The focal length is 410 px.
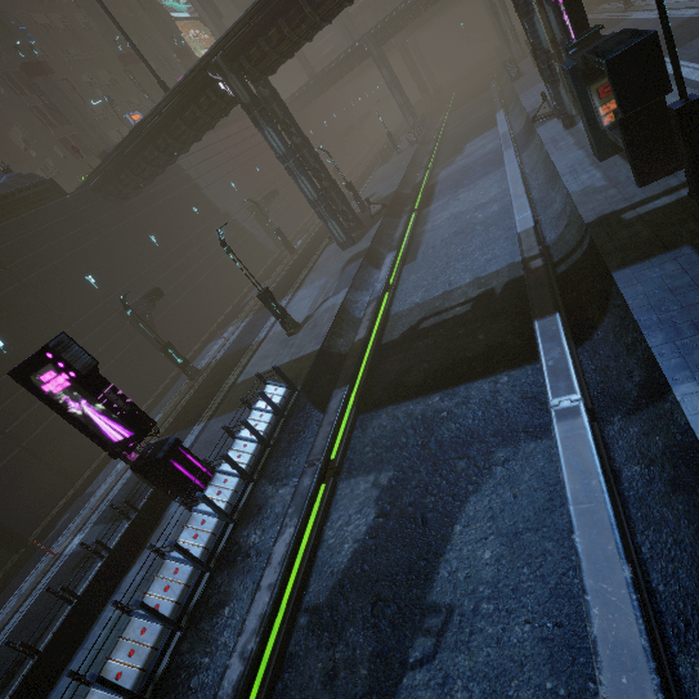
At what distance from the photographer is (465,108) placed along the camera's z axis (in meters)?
48.7

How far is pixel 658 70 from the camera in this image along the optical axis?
9.14 metres

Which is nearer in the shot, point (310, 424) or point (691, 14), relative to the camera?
point (310, 424)

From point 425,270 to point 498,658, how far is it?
49.1 ft

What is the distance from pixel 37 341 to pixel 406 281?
63.3 feet

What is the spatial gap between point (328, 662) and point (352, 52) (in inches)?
2238

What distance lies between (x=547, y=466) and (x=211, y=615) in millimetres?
7975

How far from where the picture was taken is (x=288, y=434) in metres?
13.4

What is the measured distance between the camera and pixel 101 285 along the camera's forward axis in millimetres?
25668

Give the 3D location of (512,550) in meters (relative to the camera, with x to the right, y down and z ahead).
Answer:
(2.91, 3.53, 7.41)

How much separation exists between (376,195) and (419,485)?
28750mm

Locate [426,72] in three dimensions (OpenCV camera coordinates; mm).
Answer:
(14923, -53157, 75428)

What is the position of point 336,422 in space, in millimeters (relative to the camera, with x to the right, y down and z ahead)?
(-352, 2152, 12448)

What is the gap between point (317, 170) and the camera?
2436 cm

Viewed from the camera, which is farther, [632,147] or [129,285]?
[129,285]

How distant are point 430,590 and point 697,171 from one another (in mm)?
10585

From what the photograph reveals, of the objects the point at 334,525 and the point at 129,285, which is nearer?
the point at 334,525

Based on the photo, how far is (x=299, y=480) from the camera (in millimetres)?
11367

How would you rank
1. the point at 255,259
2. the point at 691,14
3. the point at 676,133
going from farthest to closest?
1. the point at 255,259
2. the point at 691,14
3. the point at 676,133

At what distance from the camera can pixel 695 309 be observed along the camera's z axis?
7.38 meters

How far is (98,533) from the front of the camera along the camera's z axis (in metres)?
15.5

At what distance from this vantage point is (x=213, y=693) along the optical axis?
8695mm

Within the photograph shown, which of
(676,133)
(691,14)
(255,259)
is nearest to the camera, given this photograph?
(676,133)
